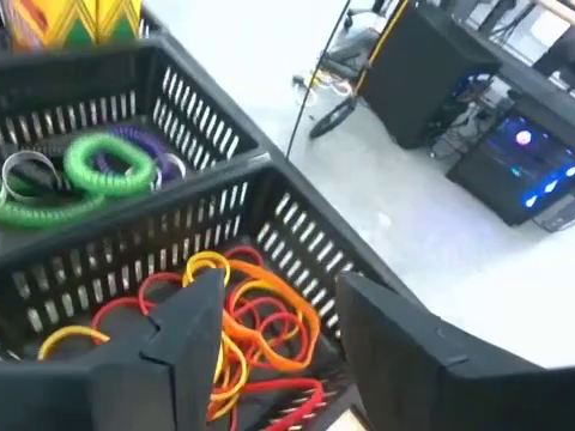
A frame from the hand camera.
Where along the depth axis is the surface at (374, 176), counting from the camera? 204.3 centimetres
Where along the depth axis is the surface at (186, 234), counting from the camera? 19.3 centimetres
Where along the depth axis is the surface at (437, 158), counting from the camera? 238.4 centimetres
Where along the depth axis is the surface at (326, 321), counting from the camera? 21.1 centimetres
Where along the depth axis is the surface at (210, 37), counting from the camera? 234.1 centimetres
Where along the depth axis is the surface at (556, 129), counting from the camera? 199.0 centimetres
